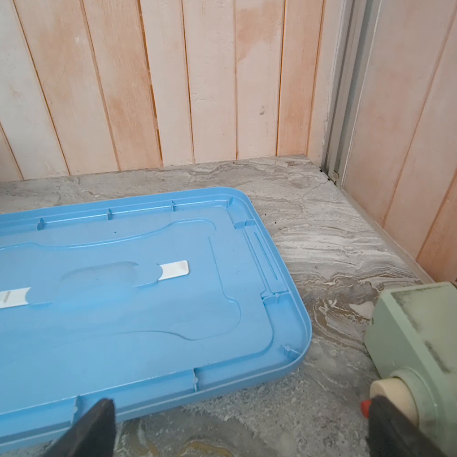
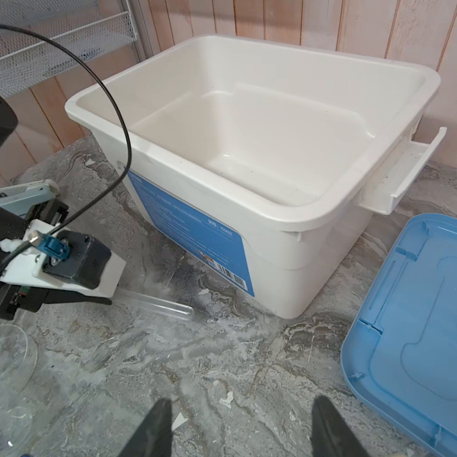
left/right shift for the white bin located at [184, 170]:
Left by 0.038 meters
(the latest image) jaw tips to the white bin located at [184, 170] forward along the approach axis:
0.161 meters
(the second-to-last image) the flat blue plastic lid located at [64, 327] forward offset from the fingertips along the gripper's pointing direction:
0.125 meters
